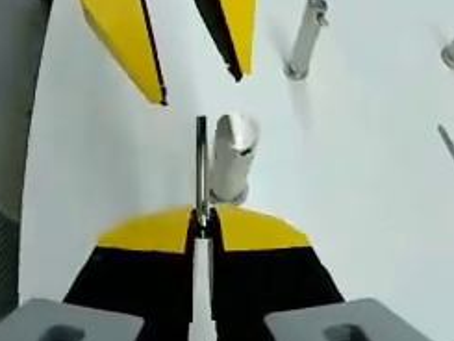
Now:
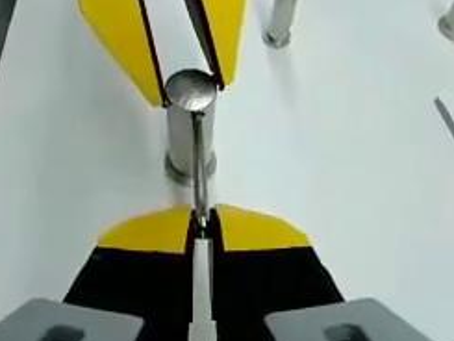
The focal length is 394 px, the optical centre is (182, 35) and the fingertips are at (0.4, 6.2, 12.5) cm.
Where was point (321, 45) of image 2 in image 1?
[335, 74]
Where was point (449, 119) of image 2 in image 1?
[450, 144]
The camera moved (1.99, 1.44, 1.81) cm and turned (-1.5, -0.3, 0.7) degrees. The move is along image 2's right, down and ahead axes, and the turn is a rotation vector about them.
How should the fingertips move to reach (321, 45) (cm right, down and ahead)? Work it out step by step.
Same point in image 1: (335, 74)
Lens distortion: too large to triangulate
Estimated depth: about 24.8 cm
Right of the camera: about 9.1 cm
Down from the camera: about 0.6 cm
From the fingertips = (right, down, depth) - fingertips = (9.1, 0.6, 24.8) - (0.4, 6.2, 12.5) = (8.7, -5.6, 12.3) cm
Would closing now pinch that exact spot? no
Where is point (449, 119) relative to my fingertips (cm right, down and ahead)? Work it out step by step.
Same point in image 1: (450, 144)
Lens distortion: too large to triangulate
Estimated depth: about 20.1 cm
Right of the camera: about 16.6 cm
Down from the camera: about 5.2 cm
From the fingertips = (right, down, depth) - fingertips = (16.6, 5.2, 20.1) - (0.4, 6.2, 12.5) = (16.2, -1.0, 7.6) cm
Would closing now pinch that exact spot? no
